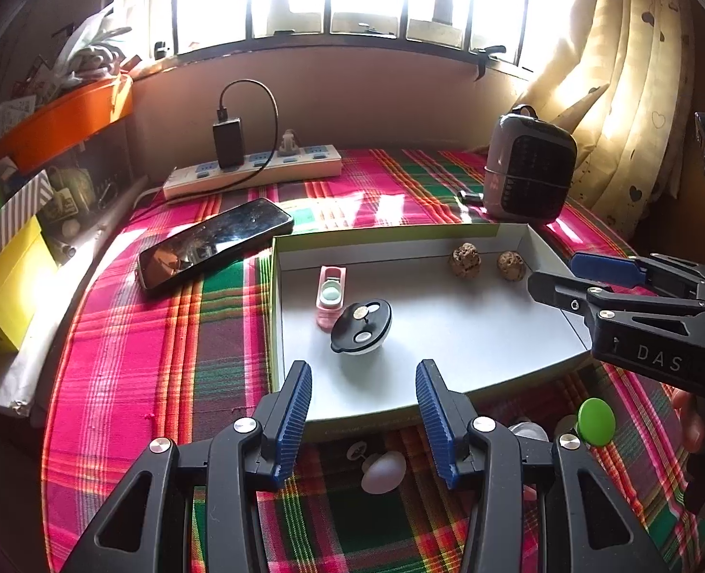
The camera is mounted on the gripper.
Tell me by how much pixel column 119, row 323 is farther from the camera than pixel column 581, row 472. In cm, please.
Roughly 15 centimetres.
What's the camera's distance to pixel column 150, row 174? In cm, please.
Roughly 45 centimetres.
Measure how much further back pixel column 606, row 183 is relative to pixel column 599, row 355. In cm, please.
Roughly 44 centimetres.
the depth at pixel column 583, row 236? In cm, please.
Roughly 32 centimetres.
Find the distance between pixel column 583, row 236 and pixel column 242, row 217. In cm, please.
Roughly 44 centimetres.
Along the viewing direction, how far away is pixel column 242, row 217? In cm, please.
Roughly 29 centimetres.
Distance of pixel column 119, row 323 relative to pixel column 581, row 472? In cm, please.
Roughly 30 centimetres.
